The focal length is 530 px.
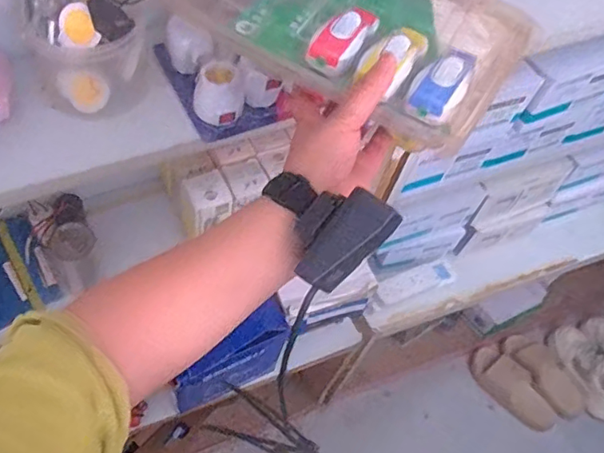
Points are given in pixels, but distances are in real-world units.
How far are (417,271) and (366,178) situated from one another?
2.259ft

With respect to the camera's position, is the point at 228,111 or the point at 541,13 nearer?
the point at 228,111

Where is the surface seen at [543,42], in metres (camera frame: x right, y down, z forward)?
(0.297, -0.229, 0.773)

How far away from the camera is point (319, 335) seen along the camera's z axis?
103.9 centimetres

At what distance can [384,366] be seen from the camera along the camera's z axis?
1.448 metres

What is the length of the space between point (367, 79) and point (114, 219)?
576 mm

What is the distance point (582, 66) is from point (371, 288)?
40.7cm

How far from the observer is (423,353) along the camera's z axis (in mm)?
1488

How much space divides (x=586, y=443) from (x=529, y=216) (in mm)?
707

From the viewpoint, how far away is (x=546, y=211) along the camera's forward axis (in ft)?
3.986

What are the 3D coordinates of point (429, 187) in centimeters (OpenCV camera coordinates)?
(19.5, -5.9, 91.8)

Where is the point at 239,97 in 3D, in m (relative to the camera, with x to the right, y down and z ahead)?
(-0.066, -0.128, 0.544)

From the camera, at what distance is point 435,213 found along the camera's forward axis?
1043mm

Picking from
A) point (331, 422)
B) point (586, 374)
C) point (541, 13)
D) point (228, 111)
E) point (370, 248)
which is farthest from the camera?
point (586, 374)

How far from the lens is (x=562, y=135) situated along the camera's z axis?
987mm

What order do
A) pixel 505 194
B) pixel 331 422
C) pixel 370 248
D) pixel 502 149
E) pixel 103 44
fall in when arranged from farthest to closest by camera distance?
1. pixel 331 422
2. pixel 505 194
3. pixel 502 149
4. pixel 103 44
5. pixel 370 248

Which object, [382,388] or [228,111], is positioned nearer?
[228,111]

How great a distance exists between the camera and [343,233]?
1.149ft

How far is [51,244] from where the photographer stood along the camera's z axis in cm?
63.6

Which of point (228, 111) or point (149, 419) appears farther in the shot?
point (149, 419)

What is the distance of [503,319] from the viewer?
153.6cm

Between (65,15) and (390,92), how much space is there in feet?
1.000

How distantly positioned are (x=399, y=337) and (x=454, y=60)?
3.539 feet
